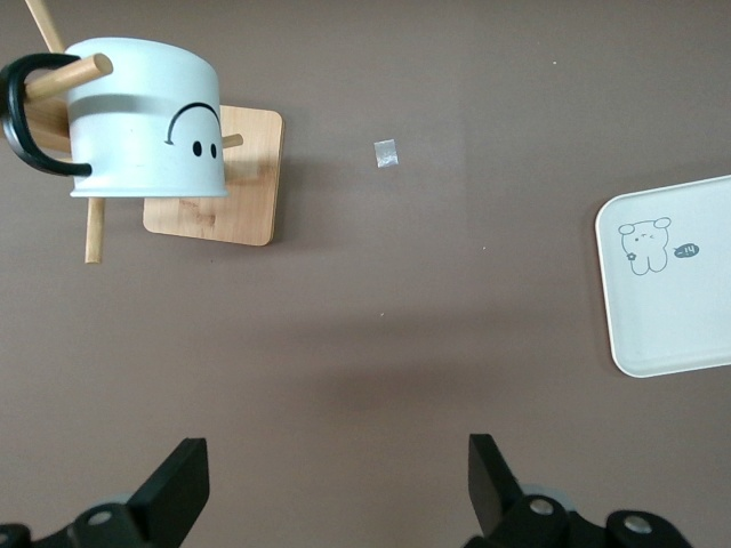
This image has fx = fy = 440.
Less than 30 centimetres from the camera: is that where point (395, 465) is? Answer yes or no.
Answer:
no
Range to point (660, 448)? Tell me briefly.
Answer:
About 53.5 centimetres from the camera.
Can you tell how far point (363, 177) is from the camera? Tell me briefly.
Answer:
It's 52.5 centimetres away.
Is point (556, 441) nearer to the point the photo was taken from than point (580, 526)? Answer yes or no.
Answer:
no
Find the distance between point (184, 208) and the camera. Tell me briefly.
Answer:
I'd estimate 53.6 centimetres.
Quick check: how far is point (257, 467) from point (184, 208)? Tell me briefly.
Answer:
That's roughly 34.2 centimetres.
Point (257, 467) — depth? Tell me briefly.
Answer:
The depth is 57.1 centimetres.
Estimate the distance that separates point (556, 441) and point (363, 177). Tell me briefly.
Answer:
It's about 40.0 centimetres.
